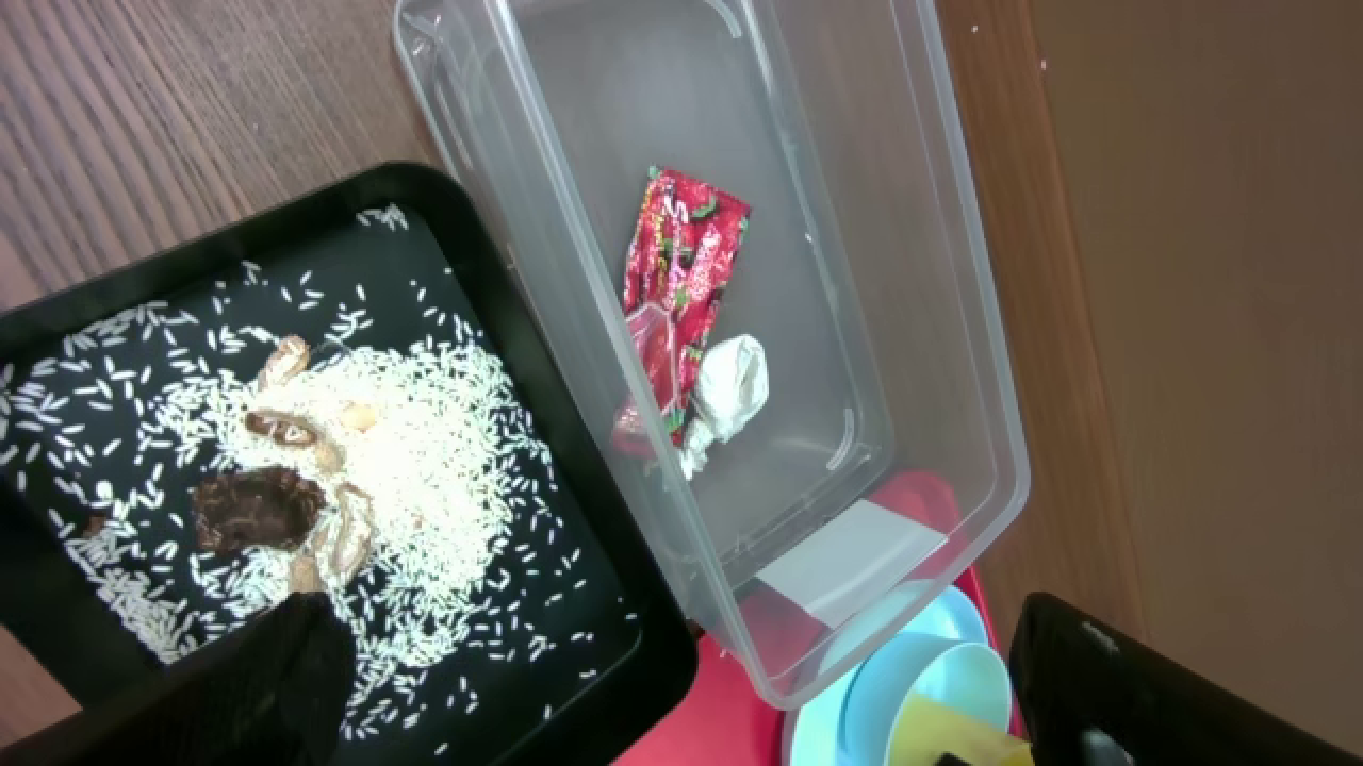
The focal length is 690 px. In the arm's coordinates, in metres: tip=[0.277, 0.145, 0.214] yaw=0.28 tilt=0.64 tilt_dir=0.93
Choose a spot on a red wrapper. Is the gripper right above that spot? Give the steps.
Red wrapper: at (693, 215)
Going straight down, the gripper lands at: (407, 422)
Offset right in the image ~ 0.130 m
Offset up in the image ~ 0.094 m
Image right, in the arm's axes = (cos(yaw), sin(yaw)) = (cos(0.28), sin(0.28)) = (0.961, 0.276)
Image up, in the arm's axes = (-sin(yaw), cos(yaw)) = (-0.276, 0.961)
Move = offset right * image right + offset up * image up = 0.130 * (0.961, 0.276) + 0.094 * (-0.276, 0.961) = (0.099, 0.126) m
New position = tip + move = (0.277, 0.145) + (0.099, 0.126) = (0.376, 0.271) m
Distance to move = sqrt(0.099**2 + 0.126**2) = 0.160 m
Lined up (within 0.02 m)? 0.160 >= 0.02, so no
